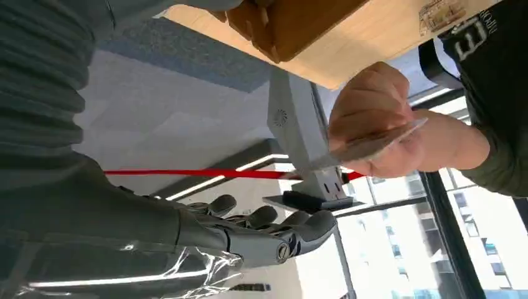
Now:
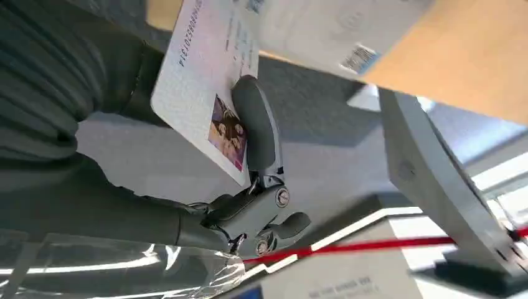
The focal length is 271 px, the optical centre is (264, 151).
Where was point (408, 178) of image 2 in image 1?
[280, 125]
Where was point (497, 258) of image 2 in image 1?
[323, 190]
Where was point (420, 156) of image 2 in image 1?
[292, 108]
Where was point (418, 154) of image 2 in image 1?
[291, 106]
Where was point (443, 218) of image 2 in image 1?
[296, 159]
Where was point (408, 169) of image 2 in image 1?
[282, 117]
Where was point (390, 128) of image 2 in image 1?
[276, 80]
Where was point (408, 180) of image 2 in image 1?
[280, 126]
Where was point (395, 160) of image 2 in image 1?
[274, 108]
